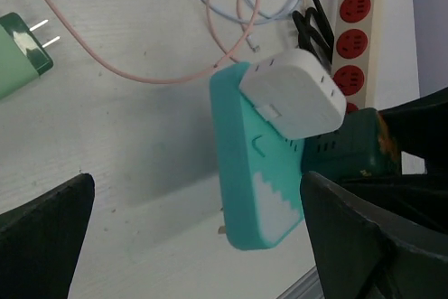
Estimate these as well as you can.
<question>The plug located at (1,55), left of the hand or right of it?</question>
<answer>left</answer>
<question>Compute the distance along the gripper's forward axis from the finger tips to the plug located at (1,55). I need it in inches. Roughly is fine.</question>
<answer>~4 in</answer>
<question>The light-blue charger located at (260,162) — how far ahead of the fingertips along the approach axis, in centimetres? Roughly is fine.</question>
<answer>~6 cm</answer>
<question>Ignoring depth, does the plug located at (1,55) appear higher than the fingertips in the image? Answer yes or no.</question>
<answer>yes</answer>
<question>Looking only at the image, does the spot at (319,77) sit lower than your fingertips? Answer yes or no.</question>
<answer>no</answer>
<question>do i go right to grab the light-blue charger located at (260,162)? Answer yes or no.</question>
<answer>yes</answer>
